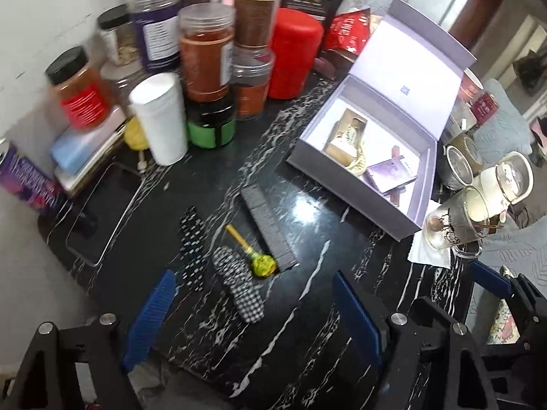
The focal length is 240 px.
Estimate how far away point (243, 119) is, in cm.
36.4
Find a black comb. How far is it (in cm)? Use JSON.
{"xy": [269, 229], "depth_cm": 28.6}
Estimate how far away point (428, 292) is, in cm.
29.3
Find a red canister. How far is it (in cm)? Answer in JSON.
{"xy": [293, 53], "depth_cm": 30.0}
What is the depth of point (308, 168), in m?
0.332
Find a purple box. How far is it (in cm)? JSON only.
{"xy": [391, 175], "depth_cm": 33.1}
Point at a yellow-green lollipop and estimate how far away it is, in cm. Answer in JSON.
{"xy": [254, 254], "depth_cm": 27.0}
